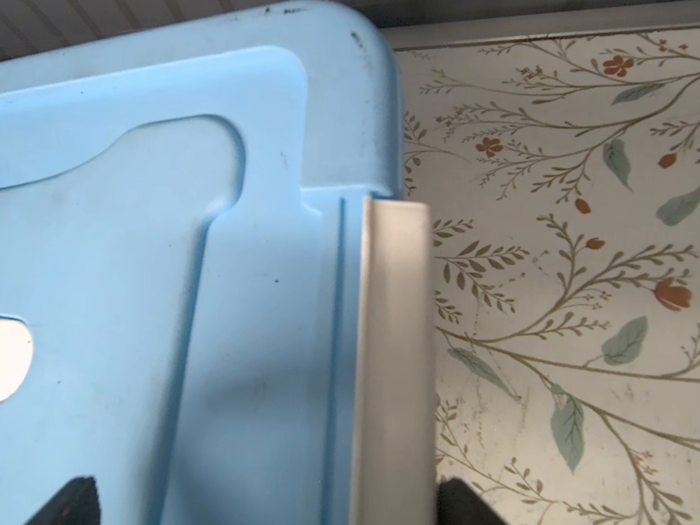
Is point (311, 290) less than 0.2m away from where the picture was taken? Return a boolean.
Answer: True
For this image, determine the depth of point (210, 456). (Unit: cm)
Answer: 10.3cm
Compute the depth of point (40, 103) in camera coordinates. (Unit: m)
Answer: 0.152m
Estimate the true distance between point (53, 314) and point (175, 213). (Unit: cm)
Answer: 5.0cm
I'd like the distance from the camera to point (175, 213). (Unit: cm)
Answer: 12.6cm
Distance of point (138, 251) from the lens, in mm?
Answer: 124mm
